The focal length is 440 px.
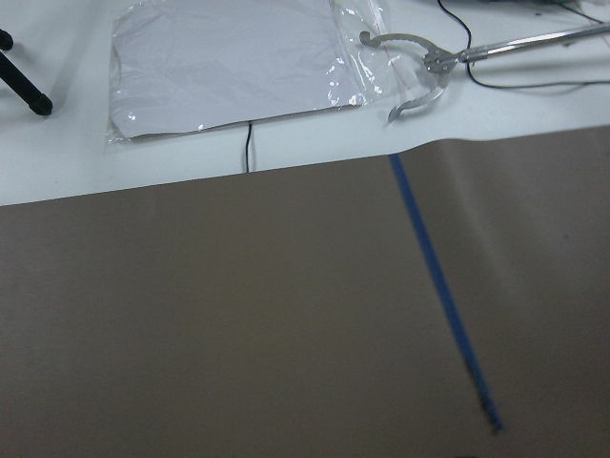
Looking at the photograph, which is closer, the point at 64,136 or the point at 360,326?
the point at 360,326

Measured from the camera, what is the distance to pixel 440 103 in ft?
2.026

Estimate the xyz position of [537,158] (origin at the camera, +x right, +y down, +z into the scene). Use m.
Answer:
(0.224, -0.070, 0.429)

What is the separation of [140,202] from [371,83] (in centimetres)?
38.3

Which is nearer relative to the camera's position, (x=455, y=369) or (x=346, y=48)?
(x=455, y=369)

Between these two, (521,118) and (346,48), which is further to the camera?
(346,48)

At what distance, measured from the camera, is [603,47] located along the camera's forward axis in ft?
2.237

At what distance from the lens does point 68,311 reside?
0.349 meters

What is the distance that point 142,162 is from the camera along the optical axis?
0.574 metres

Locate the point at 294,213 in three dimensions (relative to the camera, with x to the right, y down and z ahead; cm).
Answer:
(-1.0, -1.6, 39.6)

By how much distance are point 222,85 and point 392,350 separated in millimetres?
457

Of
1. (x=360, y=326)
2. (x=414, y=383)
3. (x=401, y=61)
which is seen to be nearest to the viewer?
(x=414, y=383)

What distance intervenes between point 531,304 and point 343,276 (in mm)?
150

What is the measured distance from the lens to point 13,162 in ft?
1.901

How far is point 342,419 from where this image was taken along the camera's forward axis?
0.309 metres

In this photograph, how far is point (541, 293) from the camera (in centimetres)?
35.8

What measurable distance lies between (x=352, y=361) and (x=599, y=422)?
0.176 meters

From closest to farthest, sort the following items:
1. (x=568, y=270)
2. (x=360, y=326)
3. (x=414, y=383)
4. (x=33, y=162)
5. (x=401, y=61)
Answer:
1. (x=414, y=383)
2. (x=360, y=326)
3. (x=568, y=270)
4. (x=33, y=162)
5. (x=401, y=61)

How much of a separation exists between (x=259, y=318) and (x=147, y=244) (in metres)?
0.119

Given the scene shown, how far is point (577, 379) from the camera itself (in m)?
0.323

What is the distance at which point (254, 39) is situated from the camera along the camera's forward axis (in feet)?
2.207

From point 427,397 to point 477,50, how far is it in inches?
20.68

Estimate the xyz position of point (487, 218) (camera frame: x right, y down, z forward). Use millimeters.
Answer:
(162, -11, 394)
